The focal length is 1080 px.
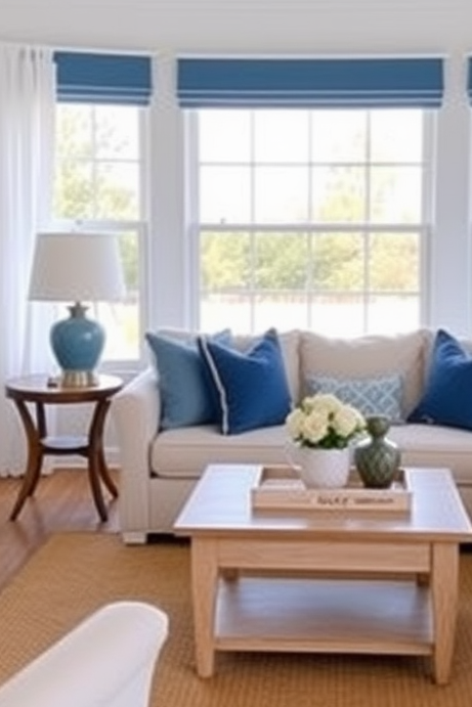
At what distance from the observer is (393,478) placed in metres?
3.77

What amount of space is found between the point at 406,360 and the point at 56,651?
11.2 feet

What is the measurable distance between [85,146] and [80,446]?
1797mm

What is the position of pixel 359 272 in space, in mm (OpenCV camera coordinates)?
(709, -463, 6137)

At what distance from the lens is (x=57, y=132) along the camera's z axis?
610cm

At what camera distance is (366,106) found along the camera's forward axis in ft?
19.4

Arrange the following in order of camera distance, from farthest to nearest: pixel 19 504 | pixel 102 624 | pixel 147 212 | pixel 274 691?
1. pixel 147 212
2. pixel 19 504
3. pixel 274 691
4. pixel 102 624

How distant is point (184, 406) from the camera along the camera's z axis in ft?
16.1

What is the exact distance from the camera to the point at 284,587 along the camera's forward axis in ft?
13.1

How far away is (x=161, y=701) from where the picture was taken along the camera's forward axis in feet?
10.8

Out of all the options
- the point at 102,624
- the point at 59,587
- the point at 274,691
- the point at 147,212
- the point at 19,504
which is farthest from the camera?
the point at 147,212

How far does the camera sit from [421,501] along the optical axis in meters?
3.66

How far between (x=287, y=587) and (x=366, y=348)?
1591 mm

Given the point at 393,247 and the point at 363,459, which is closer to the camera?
the point at 363,459

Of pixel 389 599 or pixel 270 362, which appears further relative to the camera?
pixel 270 362

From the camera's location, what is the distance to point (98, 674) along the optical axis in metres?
1.95

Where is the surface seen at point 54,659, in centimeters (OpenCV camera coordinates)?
(-32, 55, 198)

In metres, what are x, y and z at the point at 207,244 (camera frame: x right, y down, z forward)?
(-0.16, -0.63, 6.21)

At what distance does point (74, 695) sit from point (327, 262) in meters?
4.49

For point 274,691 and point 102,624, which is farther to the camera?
point 274,691

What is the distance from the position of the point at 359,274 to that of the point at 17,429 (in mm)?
2104

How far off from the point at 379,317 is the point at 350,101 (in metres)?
1.23

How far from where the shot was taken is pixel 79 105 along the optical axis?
609 centimetres
